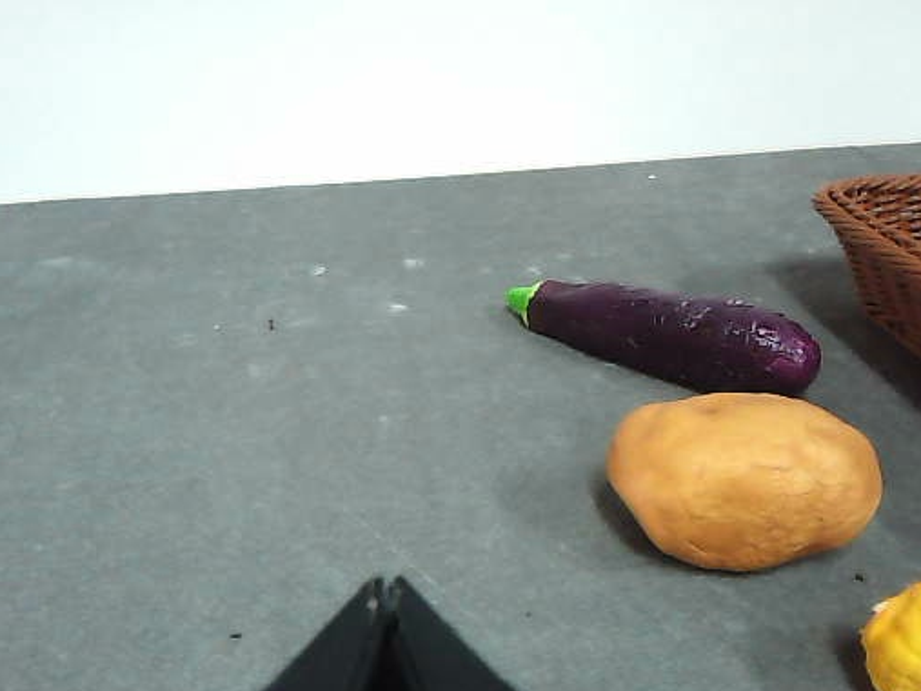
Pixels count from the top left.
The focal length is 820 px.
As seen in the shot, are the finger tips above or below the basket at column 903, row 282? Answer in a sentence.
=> The finger tips appear below the basket at column 903, row 282 in the shot.
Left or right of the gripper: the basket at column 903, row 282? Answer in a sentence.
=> Pretty sure it's right.
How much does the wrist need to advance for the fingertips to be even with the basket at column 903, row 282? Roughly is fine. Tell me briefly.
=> Approximately 272 mm.
